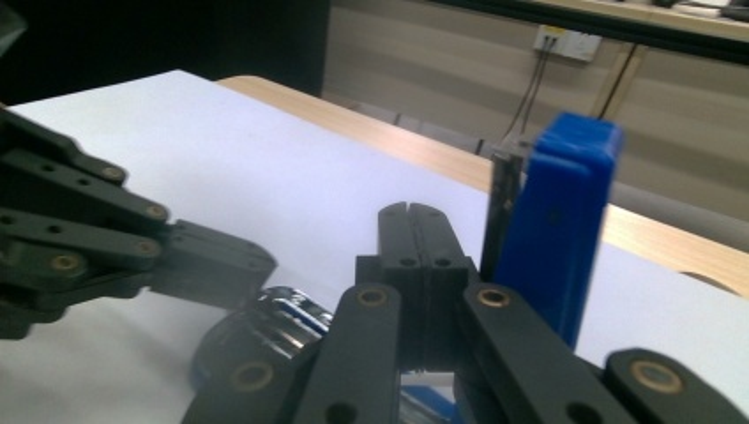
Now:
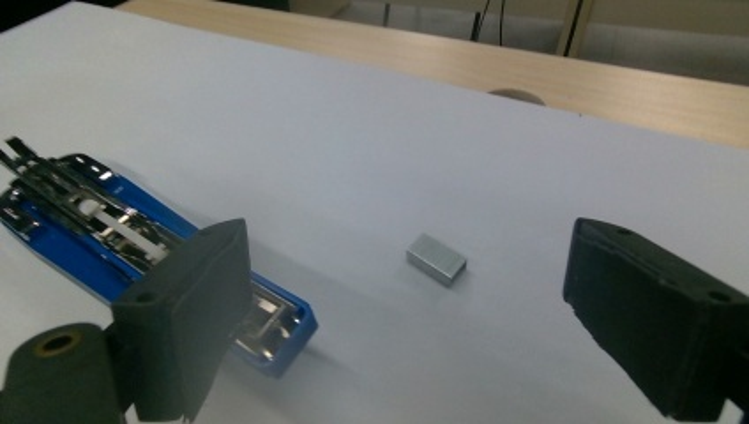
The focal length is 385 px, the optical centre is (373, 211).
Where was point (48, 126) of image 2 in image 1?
[197, 222]
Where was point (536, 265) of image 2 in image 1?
out of view
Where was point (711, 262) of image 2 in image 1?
out of view
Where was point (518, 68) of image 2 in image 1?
[686, 247]
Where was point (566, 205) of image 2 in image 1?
out of view
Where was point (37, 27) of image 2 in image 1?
[145, 90]
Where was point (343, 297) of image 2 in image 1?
out of view
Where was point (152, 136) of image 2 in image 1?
[346, 267]
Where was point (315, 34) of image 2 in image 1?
[452, 162]
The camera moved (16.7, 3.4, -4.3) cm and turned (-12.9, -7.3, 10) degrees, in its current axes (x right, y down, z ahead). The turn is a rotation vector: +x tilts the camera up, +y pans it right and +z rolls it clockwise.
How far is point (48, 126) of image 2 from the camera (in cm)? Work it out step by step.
In image 1: (197, 222)
Lens distortion: small
With the camera's turn undone = (197, 222) rotated by (12.9, 7.3, -10) degrees = (249, 162)
Parallax in x = 249 − 48 = 201 px
Pixels from centre = 249 − 373 = -124 px
Depth = (focal length × move right − pixels from centre × move ahead) ÷ parallax = (385 × 16.7 − (-124) × (-4.3)) ÷ 201 = (6429.5 − 533.2) ÷ 201 = 5896.3 ÷ 201 = 29.3 cm
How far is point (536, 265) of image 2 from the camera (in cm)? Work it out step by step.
In image 1: out of view, so can't triangulate
Depth by eye ≈ 16.6 cm
